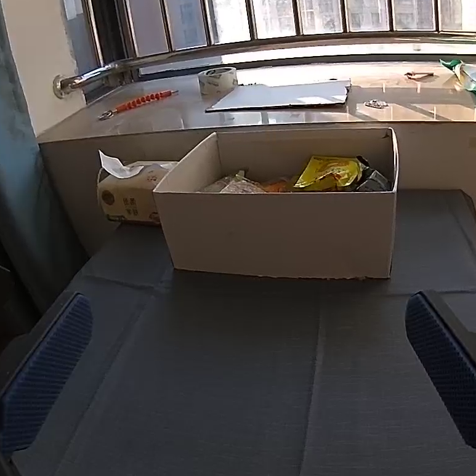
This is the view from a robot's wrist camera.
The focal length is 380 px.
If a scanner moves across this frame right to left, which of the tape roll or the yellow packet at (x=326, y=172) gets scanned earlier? the yellow packet
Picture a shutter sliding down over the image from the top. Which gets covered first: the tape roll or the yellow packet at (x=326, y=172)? the tape roll
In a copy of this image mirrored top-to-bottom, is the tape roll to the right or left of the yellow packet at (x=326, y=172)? left
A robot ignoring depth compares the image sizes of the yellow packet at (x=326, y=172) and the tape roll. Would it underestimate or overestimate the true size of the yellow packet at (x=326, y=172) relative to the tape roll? overestimate
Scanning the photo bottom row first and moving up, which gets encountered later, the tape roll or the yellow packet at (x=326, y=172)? the tape roll
